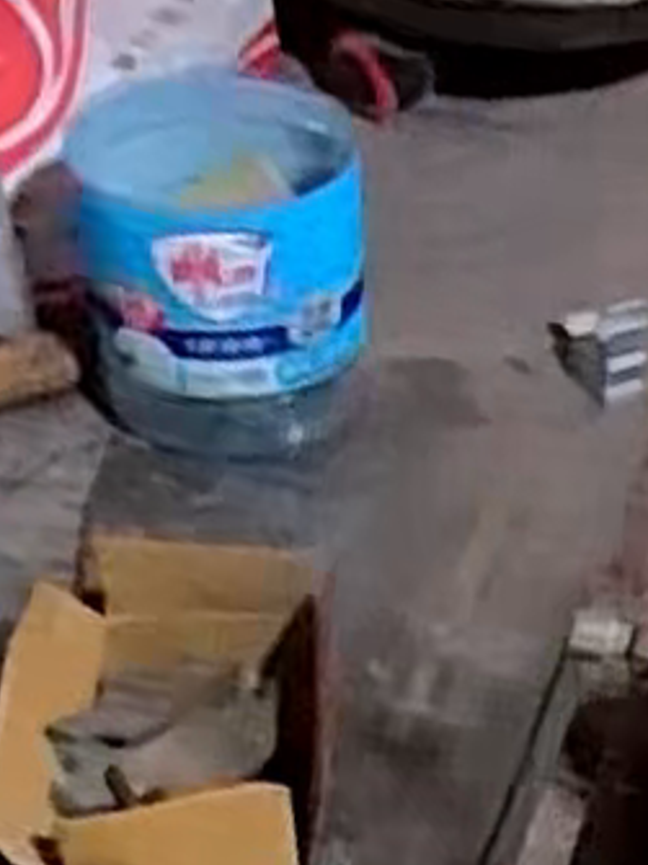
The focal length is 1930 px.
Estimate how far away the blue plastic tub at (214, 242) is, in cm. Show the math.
Edges: (219, 69), (219, 460)
True size ≈ 17.4 cm
Size in pixels = 460 − 69 = 391 px
Distance = focal length × true size ÷ size in pixels = 1930 × 17.4 ÷ 391 = 85.9 cm
